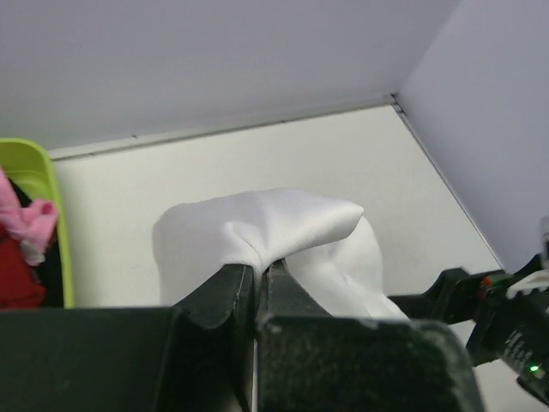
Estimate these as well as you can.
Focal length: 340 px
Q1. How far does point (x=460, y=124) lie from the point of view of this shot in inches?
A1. 29.9in.

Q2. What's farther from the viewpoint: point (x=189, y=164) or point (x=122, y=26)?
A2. Probably point (x=189, y=164).

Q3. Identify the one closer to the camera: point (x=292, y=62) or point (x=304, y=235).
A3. Point (x=304, y=235) sits closer.

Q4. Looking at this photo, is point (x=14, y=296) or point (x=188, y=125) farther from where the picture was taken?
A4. Point (x=188, y=125) is deeper.

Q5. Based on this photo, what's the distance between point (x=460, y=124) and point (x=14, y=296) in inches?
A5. ~34.5in

